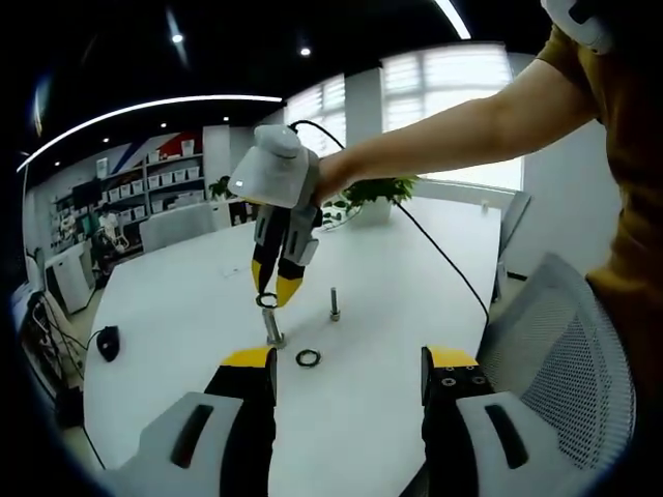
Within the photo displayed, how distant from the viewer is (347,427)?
0.183 metres

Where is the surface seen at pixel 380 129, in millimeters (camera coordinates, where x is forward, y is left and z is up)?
(2545, -527, 1657)

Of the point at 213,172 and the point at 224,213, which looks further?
the point at 213,172

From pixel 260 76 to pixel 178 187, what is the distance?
2.846 metres

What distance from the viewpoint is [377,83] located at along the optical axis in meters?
2.295

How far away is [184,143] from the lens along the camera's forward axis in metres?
3.495

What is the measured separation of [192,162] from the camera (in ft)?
12.284

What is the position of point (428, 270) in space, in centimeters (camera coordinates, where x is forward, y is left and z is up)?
(53.1, -22.4, -4.1)

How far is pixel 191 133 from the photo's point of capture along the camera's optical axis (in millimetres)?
3541

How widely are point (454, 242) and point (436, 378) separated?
76.6cm

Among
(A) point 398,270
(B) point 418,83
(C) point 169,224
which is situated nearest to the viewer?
(A) point 398,270

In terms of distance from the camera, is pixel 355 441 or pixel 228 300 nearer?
pixel 355 441

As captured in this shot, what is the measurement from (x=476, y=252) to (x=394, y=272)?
34.5 cm

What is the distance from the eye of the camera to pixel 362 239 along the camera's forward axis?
2.623 feet

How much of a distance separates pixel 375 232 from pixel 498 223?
0.828m

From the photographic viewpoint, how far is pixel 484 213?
4.282ft

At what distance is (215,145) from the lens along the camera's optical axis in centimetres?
408.0

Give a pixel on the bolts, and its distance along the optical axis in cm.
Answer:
[272,329], 29.0 cm
